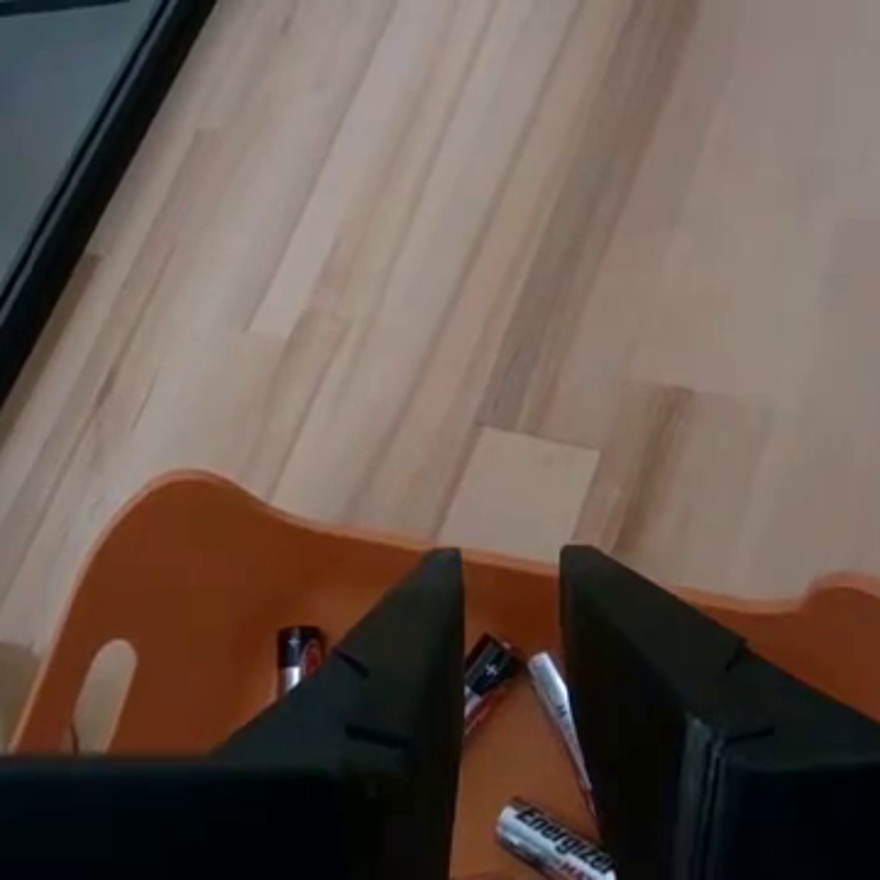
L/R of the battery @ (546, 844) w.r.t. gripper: right
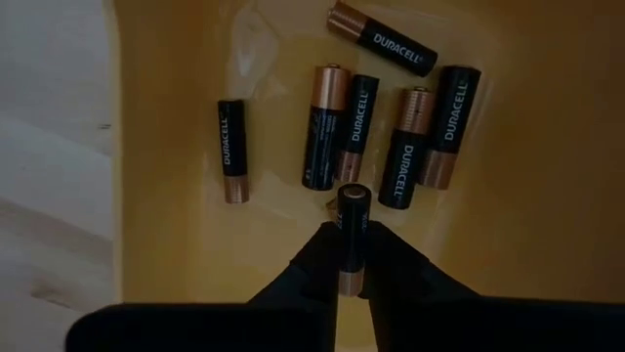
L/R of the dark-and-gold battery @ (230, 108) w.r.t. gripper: left
